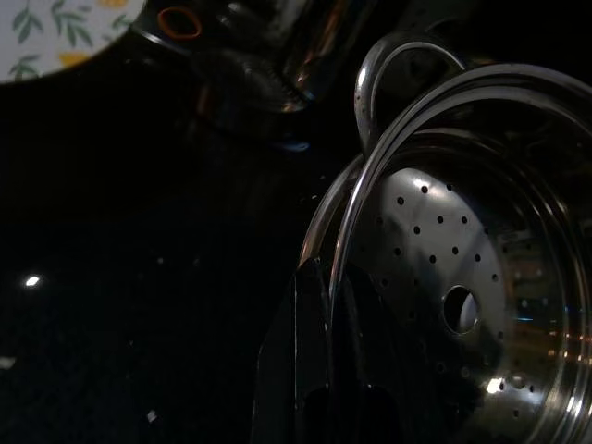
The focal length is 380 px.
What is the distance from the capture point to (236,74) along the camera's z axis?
1.250ft

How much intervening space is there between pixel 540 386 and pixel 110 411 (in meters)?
0.20

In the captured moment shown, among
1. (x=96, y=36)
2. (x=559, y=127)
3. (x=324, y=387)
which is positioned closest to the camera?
(x=324, y=387)

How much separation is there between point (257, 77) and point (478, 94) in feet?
0.99

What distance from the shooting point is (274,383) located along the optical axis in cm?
6.7

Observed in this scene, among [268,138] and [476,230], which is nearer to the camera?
[476,230]

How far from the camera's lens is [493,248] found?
182 mm

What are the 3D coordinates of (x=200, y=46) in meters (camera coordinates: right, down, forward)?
(-0.110, -0.189, 0.418)

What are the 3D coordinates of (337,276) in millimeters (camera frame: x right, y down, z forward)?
(9, 14, 88)

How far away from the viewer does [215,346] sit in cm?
20.4

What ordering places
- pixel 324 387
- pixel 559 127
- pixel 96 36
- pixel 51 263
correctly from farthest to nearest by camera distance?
pixel 96 36 > pixel 51 263 > pixel 559 127 > pixel 324 387

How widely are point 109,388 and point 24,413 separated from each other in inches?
1.21

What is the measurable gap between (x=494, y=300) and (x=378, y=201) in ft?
0.27

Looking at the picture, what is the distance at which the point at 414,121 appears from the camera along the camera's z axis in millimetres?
108

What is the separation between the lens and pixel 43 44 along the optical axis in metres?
0.31

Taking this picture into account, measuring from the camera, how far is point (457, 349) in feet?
0.57

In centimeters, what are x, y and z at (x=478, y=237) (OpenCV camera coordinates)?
(8.7, 1.1, 17.9)

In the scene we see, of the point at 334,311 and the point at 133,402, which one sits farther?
the point at 133,402

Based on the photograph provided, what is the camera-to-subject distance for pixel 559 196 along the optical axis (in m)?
0.17

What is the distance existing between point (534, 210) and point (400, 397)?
155 millimetres

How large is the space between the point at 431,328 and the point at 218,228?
0.513 ft

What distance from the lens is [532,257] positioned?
0.18 metres

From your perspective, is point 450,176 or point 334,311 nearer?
point 334,311
